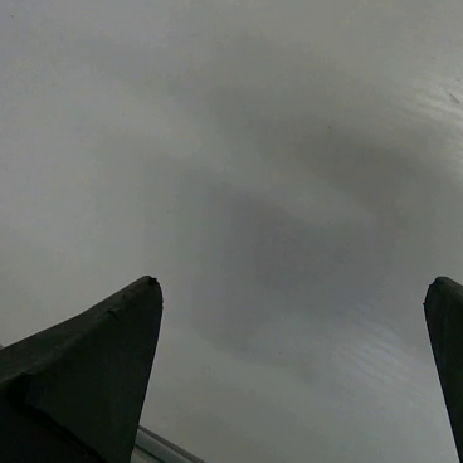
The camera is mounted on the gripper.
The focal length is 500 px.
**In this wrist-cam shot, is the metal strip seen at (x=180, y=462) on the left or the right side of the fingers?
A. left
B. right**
A

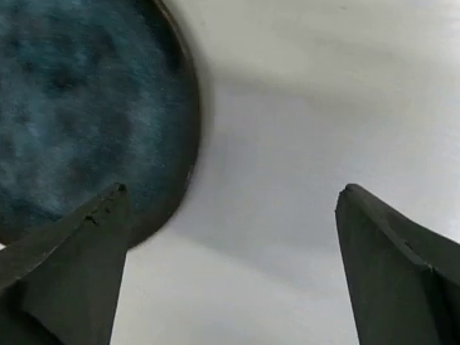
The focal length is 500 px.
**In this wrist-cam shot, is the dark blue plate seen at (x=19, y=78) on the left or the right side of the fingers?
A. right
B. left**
B

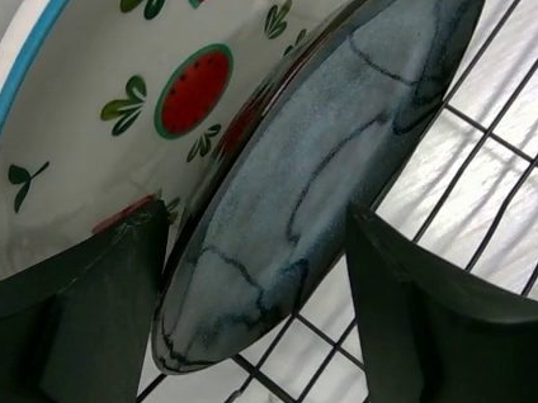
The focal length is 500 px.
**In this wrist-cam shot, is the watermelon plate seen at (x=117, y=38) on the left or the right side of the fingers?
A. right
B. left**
B

